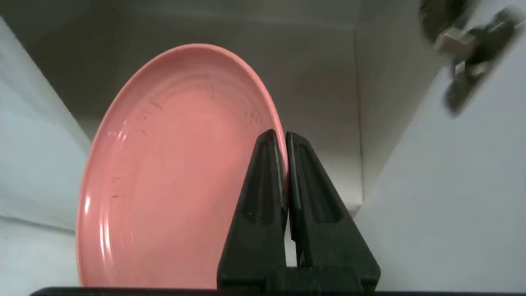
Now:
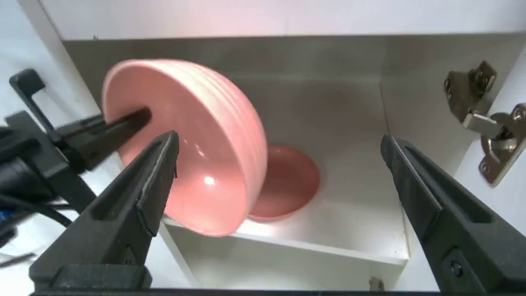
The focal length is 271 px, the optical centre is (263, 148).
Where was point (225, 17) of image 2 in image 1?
out of view
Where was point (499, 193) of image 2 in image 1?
[460, 123]
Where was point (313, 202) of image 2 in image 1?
hidden
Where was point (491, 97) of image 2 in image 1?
[468, 12]
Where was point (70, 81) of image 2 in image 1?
out of view
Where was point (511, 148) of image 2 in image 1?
[482, 68]
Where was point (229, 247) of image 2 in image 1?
hidden
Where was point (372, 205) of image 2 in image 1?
[334, 154]
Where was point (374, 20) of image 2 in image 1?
out of view
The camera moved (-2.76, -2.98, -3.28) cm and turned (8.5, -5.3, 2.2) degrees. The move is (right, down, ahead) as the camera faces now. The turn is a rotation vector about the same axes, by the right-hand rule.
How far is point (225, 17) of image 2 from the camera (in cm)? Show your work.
Same point in image 1: out of view, so can't triangulate
Depth by eye ≈ 19.9 cm
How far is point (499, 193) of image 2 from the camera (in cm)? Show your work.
Same point in image 1: (460, 123)
Lens distortion: small
Corrected for the turn = (460, 123) rotated by (-8.5, 5.3, -2.2) degrees = (500, 154)
Disparity in y = 154 - 193 = -39 px
Pixels from centre = 154 - 148 = 6 px
Depth = (focal length * move down - pixels from centre * move ahead) / disparity = (271 * (-2.98) - 6 * (-3.28)) / (-39) = (-807.58 - (-19.68)) / (-39) = -787.9 / (-39) = 20.2 cm
